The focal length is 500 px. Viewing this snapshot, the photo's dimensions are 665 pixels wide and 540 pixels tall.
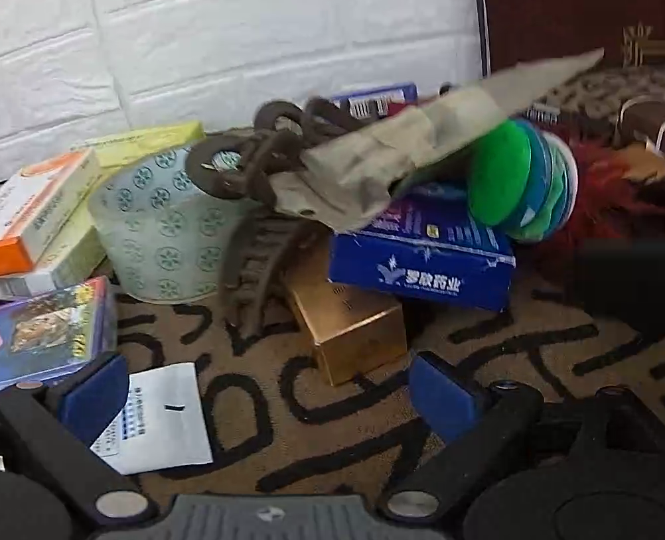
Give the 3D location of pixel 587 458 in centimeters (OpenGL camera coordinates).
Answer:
(4.3, -3.1, -6.9)

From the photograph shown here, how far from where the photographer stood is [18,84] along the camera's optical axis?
304 millimetres

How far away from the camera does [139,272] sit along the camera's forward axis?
192 millimetres

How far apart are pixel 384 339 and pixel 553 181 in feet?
0.241

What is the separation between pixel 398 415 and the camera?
0.464ft

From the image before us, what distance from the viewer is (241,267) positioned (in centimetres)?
17.6

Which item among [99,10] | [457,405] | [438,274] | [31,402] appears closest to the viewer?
[31,402]

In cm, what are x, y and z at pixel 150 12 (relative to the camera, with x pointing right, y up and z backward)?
(-12.5, 18.5, -30.4)

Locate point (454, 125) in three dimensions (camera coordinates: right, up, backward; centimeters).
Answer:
(3.5, 4.0, -13.3)

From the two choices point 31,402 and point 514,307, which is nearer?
point 31,402

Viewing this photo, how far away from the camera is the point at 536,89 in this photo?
143 millimetres

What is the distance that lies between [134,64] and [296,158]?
242mm

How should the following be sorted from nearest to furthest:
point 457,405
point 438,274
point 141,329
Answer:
point 457,405, point 438,274, point 141,329

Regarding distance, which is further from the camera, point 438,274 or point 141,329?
point 141,329

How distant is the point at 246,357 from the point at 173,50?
26.1 cm

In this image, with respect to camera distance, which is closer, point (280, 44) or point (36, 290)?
point (36, 290)

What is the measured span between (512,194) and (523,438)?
85 mm

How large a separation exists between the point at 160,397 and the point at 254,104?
0.271 metres

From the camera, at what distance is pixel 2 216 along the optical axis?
0.636ft

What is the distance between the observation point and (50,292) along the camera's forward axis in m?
0.184

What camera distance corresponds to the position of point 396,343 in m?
0.157

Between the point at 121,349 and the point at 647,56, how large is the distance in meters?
0.506

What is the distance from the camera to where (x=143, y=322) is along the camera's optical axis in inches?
7.42
